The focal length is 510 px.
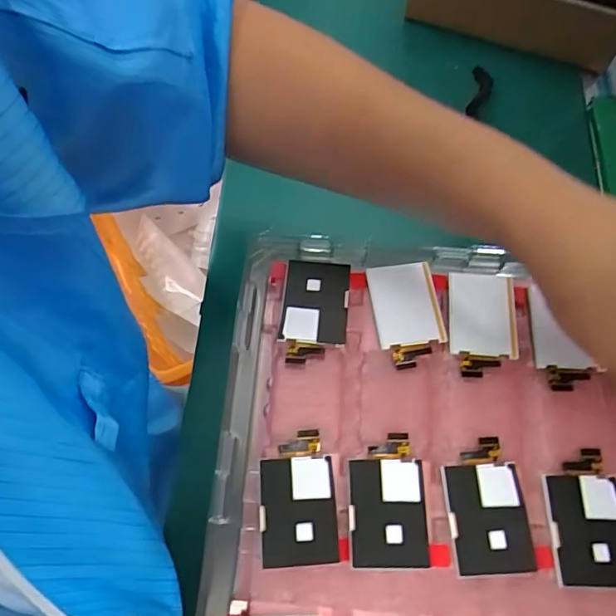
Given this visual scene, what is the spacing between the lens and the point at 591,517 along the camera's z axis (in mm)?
226

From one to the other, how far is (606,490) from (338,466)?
0.401 feet

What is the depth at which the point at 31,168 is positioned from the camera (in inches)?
7.20

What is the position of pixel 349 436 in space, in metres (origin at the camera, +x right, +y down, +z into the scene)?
(0.020, 0.063, 0.248)

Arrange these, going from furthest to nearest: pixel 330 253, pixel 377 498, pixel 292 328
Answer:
pixel 330 253 → pixel 292 328 → pixel 377 498

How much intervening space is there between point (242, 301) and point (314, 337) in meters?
0.045

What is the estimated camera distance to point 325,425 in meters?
0.248

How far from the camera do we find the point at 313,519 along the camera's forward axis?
0.228m

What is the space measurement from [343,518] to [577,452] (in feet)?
0.379

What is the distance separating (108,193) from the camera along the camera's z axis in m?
0.261

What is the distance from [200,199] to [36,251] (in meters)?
0.089

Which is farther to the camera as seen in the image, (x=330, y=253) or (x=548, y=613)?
(x=330, y=253)

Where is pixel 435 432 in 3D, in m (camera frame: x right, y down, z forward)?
(0.063, 0.061, 0.248)

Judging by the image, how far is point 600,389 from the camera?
248 millimetres

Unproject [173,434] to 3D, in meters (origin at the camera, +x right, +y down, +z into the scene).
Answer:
(-0.102, 0.095, 0.381)

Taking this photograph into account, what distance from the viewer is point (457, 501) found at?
0.230m

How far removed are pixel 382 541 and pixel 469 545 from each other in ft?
0.126

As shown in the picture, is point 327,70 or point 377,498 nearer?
point 327,70

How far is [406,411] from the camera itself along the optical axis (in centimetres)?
25.3

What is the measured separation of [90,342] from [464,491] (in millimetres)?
192

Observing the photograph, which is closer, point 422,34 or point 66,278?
point 66,278

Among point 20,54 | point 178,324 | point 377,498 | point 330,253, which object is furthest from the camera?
point 178,324

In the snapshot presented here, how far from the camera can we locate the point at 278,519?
0.745 feet
